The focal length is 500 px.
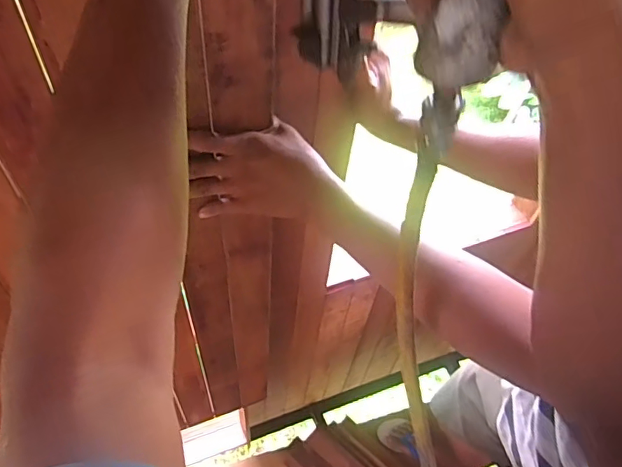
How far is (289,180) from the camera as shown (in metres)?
0.524

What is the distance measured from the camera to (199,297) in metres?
0.742

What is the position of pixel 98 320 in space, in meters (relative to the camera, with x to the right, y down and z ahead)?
(-0.096, 0.039, 0.213)

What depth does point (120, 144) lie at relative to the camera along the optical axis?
0.738 ft

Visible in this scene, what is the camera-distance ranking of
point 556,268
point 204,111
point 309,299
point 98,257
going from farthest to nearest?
point 309,299, point 204,111, point 556,268, point 98,257

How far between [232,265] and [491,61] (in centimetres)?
50.2

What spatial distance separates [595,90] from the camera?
0.235m

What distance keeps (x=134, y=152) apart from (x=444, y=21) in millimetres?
159

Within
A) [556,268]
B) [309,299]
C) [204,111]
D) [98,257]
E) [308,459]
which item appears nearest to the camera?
[98,257]

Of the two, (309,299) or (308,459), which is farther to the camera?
(308,459)

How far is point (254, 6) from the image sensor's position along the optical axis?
43.9 centimetres

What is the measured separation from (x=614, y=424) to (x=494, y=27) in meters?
0.233

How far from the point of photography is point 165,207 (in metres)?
0.247

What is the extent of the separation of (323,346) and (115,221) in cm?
108.4

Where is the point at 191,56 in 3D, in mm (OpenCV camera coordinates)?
(-107, -152, 448)

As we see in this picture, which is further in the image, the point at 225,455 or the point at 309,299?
the point at 225,455

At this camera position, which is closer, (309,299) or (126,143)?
(126,143)

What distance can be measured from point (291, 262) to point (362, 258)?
0.405 m

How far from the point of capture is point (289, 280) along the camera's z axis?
939mm

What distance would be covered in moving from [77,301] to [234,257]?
1.601ft

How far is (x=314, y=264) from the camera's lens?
3.080 feet

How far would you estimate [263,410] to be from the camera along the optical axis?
1.450m

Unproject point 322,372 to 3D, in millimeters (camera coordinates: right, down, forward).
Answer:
(26, 404, 1418)
